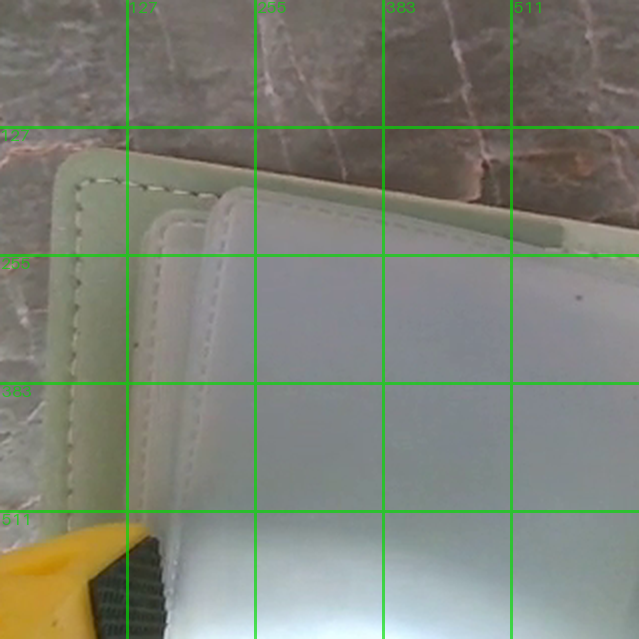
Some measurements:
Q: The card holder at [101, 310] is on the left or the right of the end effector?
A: left
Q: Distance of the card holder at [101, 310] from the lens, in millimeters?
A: 97mm
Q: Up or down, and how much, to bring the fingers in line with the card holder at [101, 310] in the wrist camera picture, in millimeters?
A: up 25mm
